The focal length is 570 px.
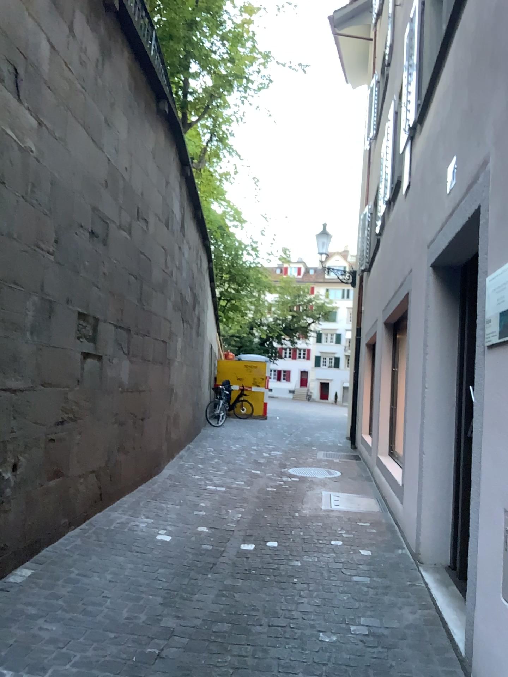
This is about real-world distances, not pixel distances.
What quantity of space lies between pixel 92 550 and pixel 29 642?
121 cm

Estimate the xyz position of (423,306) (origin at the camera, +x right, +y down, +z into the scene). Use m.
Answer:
(1.25, -0.18, 4.14)

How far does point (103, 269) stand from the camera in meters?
4.86

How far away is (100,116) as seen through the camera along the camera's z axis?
466cm

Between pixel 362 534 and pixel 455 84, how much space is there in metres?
3.35

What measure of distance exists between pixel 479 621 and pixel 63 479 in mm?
2888

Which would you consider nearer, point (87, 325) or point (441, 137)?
point (441, 137)

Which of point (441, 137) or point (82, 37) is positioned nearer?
point (441, 137)

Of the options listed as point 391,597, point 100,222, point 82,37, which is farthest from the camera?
point 100,222

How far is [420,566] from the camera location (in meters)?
3.77

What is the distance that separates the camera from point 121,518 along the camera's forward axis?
4609 millimetres

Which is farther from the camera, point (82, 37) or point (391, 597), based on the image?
point (82, 37)

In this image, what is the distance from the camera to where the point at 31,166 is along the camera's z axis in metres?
3.46

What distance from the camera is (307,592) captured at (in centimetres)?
330

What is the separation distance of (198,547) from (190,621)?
1.16 m

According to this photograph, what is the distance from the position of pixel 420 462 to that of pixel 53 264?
292 cm

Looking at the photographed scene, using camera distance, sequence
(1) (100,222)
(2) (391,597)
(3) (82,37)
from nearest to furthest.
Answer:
(2) (391,597) < (3) (82,37) < (1) (100,222)

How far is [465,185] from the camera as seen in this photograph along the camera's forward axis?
2.91 m

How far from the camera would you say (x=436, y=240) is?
3.56 m

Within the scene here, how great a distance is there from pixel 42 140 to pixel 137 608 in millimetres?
2929

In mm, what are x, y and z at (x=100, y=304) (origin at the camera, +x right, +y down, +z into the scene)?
(-1301, -231, 4828)

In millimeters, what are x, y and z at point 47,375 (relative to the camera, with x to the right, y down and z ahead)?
(-1374, 297, 3787)

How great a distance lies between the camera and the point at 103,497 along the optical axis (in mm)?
4922
